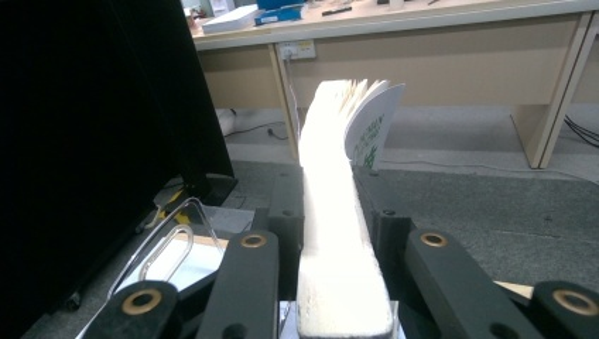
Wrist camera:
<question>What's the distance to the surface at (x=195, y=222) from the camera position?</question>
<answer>About 36.2 centimetres from the camera.</answer>
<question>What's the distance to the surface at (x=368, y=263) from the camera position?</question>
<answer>About 7.3 centimetres from the camera.</answer>
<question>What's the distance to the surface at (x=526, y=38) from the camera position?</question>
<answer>About 111.2 centimetres from the camera.</answer>
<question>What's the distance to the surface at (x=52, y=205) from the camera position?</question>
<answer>About 108.9 centimetres from the camera.</answer>
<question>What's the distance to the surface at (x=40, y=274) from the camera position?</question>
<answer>About 108.1 centimetres from the camera.</answer>
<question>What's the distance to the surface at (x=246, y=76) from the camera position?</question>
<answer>About 158.5 centimetres from the camera.</answer>
